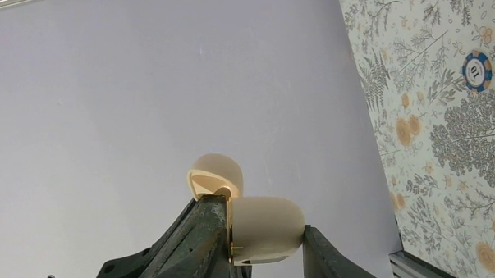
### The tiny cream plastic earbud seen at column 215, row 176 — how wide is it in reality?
Somewhere near 2.3 centimeters.

